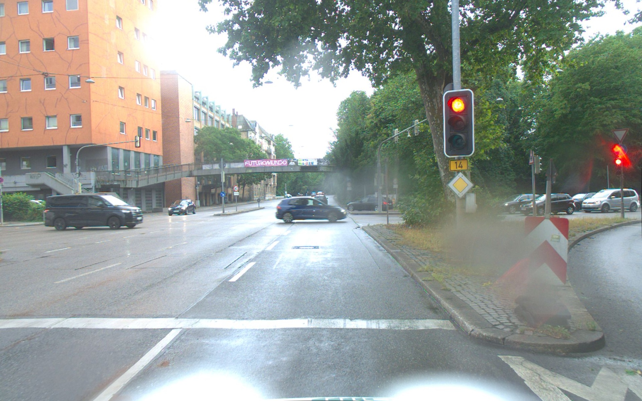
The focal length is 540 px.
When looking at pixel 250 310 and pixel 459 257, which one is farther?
pixel 459 257

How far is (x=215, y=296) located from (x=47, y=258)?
8.35 meters

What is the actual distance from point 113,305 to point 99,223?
905 inches

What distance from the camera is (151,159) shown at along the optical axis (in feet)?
232

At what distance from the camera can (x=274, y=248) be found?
15.9 m

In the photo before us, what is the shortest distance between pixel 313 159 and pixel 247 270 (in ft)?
215

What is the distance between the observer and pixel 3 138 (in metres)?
58.3

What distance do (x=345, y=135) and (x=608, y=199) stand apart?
37852 millimetres

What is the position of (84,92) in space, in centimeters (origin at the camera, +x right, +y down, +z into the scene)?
(-2556, -1053, 5704)

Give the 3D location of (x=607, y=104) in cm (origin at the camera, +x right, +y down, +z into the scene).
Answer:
(2888, -913, 5547)

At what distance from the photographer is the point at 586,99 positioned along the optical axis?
189 ft

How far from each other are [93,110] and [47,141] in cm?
591

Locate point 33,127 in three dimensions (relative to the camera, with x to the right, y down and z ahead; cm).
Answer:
(-3127, -707, 5771)

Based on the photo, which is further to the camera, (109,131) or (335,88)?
(109,131)

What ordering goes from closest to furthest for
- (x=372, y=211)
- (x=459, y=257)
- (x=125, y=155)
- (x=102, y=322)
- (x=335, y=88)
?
(x=102, y=322)
(x=459, y=257)
(x=335, y=88)
(x=372, y=211)
(x=125, y=155)

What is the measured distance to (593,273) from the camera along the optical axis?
11.1 metres

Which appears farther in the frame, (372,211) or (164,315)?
(372,211)

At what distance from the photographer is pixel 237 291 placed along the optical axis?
338 inches

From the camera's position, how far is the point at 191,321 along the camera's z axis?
6.57m

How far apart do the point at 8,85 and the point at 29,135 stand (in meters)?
5.62

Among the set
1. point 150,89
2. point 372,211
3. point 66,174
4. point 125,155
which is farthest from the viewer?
point 150,89

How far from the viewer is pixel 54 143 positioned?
57.4 meters

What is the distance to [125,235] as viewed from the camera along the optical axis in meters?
23.6
